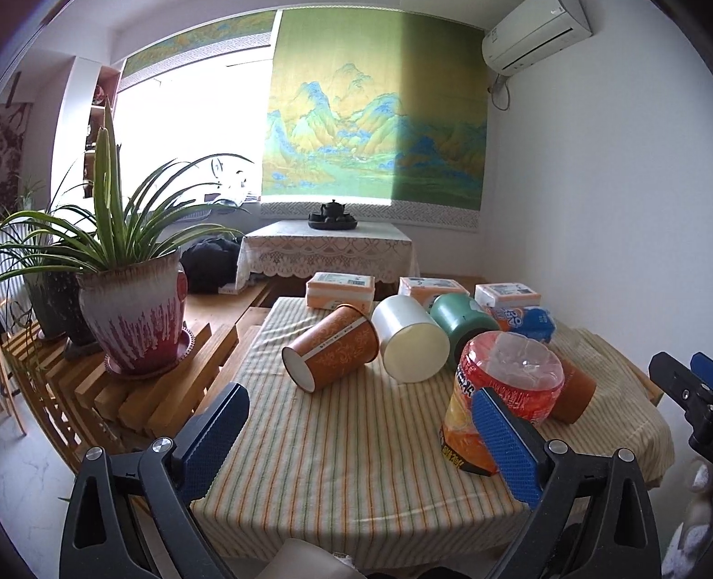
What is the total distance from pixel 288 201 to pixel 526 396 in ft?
5.86

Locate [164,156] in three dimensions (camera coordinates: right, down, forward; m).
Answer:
(-1.652, -1.169, 1.799)

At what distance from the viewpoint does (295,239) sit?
1.11 m

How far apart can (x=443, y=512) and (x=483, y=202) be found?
1.94 metres

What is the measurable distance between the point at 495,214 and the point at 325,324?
181.1cm

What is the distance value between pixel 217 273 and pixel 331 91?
131.8 cm

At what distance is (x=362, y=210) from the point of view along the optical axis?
5.771ft

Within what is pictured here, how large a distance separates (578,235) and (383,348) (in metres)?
1.18

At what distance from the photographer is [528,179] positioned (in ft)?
4.24

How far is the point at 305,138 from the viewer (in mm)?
1586

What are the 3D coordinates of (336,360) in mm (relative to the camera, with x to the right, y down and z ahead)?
(-19, 69, 265)

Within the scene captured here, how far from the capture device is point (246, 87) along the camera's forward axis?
1489 mm

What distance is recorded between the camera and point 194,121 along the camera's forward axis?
5.444 ft

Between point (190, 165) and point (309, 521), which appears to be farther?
point (190, 165)

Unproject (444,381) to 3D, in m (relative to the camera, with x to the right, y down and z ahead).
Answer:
(0.102, 0.106, 0.301)

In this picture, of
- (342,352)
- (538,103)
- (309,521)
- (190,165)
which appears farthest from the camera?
(538,103)

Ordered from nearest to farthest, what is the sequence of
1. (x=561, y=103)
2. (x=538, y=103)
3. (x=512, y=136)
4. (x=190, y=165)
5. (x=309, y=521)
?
(x=309, y=521) < (x=190, y=165) < (x=561, y=103) < (x=538, y=103) < (x=512, y=136)

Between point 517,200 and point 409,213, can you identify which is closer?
point 517,200

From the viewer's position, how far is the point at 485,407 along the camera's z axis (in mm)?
94

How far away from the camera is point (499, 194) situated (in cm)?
164.1

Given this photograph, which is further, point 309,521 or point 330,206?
point 330,206

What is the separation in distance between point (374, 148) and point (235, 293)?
3.953 ft

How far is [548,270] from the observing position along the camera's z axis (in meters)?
1.16
